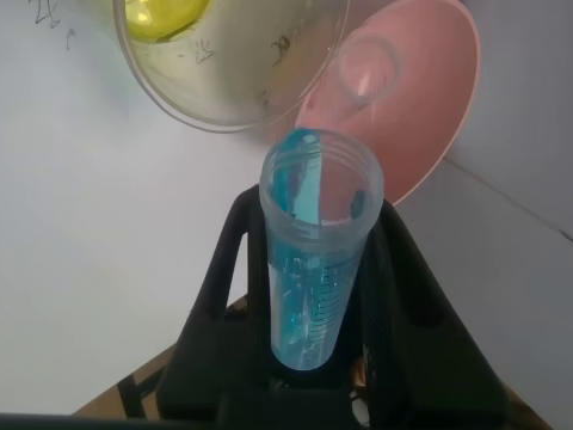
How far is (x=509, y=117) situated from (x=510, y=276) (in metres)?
0.21

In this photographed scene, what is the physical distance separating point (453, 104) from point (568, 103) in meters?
0.09

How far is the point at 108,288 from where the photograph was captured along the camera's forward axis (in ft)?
0.95

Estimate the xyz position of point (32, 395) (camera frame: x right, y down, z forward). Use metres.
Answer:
(-0.211, 0.150, 0.312)

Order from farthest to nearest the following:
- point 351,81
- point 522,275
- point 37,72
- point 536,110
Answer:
point 522,275 > point 536,110 > point 351,81 > point 37,72

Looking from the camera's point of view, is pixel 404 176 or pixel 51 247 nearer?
pixel 51 247

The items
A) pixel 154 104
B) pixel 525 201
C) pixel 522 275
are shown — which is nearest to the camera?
pixel 154 104

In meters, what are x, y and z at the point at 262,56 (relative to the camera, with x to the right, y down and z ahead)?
(-0.016, -0.101, 0.248)

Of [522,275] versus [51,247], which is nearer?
[51,247]

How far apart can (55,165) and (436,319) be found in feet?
0.71

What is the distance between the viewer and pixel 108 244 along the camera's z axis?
0.27 metres

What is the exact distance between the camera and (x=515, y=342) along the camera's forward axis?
1.695ft

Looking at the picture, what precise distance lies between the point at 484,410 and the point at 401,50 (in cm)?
25.2

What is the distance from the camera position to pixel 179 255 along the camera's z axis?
0.31 m

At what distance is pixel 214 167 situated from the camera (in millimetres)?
279

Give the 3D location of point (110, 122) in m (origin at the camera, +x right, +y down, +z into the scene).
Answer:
(-0.101, -0.053, 0.219)

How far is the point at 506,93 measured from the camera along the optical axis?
32.5 cm

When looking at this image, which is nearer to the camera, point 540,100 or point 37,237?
point 37,237

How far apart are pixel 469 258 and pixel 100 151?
462 millimetres

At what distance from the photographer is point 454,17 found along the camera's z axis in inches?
8.79

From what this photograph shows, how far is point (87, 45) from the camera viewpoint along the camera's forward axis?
0.629 feet

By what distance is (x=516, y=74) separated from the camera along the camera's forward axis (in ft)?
1.01

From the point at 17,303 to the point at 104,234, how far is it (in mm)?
74
